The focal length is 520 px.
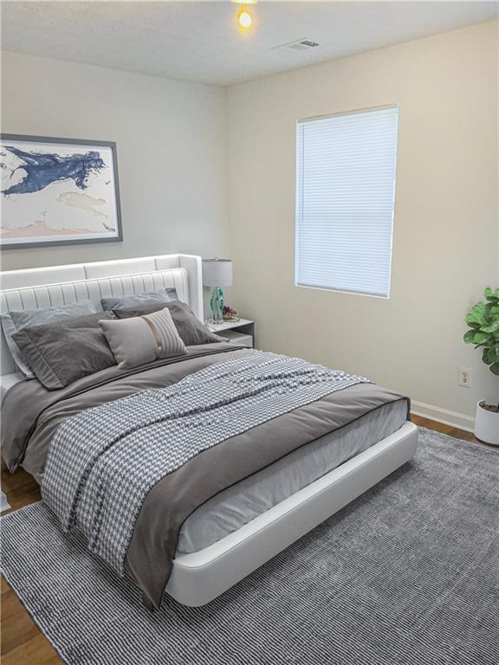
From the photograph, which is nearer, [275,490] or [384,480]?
[275,490]

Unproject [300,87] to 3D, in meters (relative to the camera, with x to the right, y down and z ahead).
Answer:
(0.41, -1.98, 4.18)

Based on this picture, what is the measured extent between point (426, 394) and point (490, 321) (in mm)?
866

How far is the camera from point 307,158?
14.2 ft

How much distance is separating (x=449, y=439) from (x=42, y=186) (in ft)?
10.9

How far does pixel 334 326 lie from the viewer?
438cm

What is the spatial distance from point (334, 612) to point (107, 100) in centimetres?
373

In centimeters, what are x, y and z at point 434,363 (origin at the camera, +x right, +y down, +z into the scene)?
(134, 22, 375)

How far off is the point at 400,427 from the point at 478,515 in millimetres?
620

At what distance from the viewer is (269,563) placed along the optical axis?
2.33 metres

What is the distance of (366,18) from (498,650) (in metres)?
3.14

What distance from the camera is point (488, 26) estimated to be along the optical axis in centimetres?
308

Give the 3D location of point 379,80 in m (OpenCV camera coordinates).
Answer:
(0.91, -1.78, 3.67)

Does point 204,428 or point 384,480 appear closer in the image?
point 204,428

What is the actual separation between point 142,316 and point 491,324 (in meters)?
2.21

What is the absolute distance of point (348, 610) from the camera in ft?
6.79

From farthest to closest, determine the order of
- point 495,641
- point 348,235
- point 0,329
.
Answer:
point 348,235, point 0,329, point 495,641

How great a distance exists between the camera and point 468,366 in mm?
3572

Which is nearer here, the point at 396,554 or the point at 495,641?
the point at 495,641

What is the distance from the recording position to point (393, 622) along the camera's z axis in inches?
79.2

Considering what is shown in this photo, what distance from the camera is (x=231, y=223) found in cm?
504

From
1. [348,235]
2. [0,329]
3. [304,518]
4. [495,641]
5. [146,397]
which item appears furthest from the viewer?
[348,235]

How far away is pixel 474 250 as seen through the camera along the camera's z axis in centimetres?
340
